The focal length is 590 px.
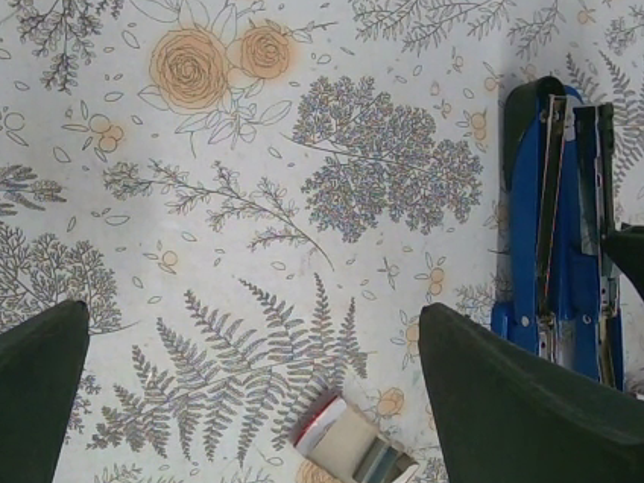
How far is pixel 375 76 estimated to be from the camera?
329 millimetres

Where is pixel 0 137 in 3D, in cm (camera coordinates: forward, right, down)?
(24.5, -14.1, -4.6)

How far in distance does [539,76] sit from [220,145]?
215 millimetres

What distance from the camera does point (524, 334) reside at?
0.372 metres

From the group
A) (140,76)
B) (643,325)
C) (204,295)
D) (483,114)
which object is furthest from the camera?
(643,325)

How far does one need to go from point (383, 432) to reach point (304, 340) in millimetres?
80

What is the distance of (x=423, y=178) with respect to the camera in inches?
13.79

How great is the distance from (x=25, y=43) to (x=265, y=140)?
0.121 meters

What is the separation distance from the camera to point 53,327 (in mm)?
121

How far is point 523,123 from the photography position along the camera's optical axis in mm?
358

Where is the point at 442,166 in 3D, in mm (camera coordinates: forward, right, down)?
(356, 70, -44)

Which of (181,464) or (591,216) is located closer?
(181,464)

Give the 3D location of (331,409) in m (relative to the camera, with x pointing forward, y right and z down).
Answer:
(0.325, 0.005, 0.092)

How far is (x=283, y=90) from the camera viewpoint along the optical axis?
0.305m

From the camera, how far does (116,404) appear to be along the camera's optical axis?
0.281 m

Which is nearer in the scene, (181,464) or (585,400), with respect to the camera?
(585,400)

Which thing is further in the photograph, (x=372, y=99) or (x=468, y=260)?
(x=468, y=260)

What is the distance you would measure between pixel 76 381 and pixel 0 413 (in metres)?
0.042

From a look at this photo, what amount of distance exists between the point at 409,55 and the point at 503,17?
2.89 inches

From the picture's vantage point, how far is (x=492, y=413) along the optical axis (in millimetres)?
106

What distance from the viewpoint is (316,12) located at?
1.013 feet

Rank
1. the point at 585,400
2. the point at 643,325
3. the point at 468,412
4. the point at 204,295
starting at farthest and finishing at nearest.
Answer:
the point at 643,325 → the point at 204,295 → the point at 468,412 → the point at 585,400

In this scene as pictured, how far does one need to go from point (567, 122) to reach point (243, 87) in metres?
0.192
